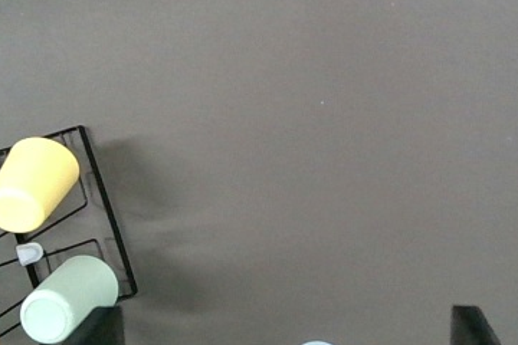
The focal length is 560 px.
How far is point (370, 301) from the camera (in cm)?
68.3
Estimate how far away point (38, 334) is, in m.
0.56
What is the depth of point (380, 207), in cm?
66.6
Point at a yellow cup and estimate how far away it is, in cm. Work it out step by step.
Location: (39, 171)
Opposite edges: (7, 230), (56, 142)
Size in pixels = sqrt((56 - 7)^2 + (230 - 142)^2) = 101 px
True size ≈ 10.4 cm
Depth = focal length * true size / size in pixels = 560 * 10.4 / 101 = 57.7 cm
